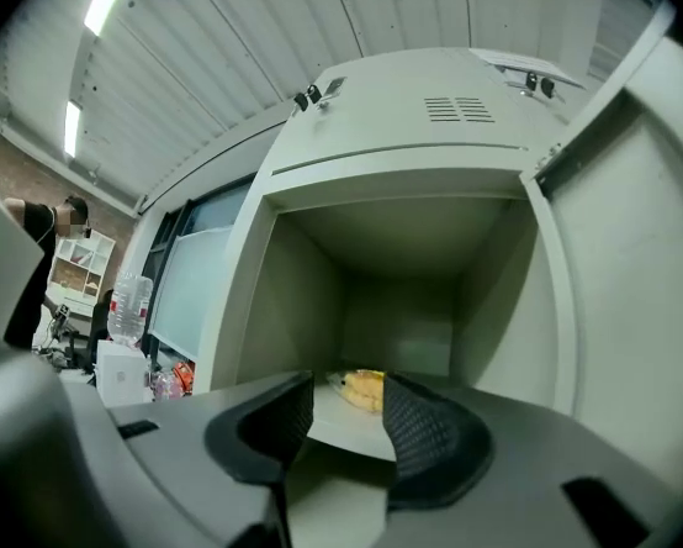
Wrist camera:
how far apart the spot at pixel (445,342) and the spot at pixel (450,301)
(A) 0.106 meters
(B) 0.174 meters
(C) 0.065 meters
Answer:
A
In three-dimensional space, how far apart are the spot at pixel (497,238) and the spot at pixel (445,221)?
(A) 0.072 meters
(B) 0.047 meters
Answer:
A
Not the pixel distance, the real one: how far is the spot at pixel (296,124) from the spot at pixel (504,207)?
(A) 0.292 meters
(B) 0.157 meters
(C) 0.545 meters
Answer:
A
What depth would a depth sensor at the camera report for the spot at pixel (296,124)?
(A) 0.228 meters
(B) 0.117 meters
(C) 0.443 meters
Answer:
A
